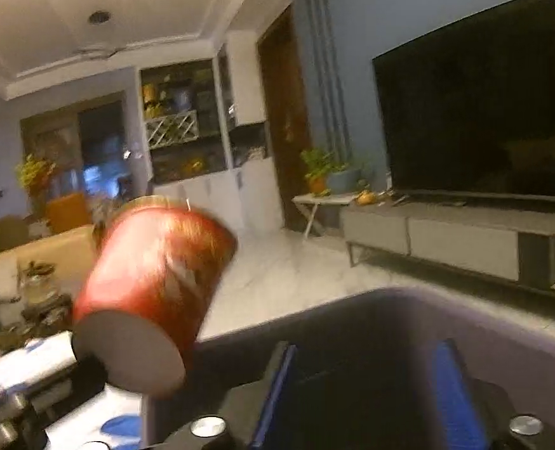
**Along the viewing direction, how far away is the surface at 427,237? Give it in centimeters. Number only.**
170.6

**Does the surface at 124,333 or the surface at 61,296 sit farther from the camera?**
surface at 61,296

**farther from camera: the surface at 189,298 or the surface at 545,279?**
surface at 545,279

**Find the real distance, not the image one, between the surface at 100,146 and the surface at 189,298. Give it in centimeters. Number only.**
529.4

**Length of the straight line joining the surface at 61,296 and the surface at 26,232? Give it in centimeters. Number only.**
220.0

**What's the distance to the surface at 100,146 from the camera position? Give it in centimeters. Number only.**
478.5

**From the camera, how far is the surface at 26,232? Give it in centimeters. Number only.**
277.2

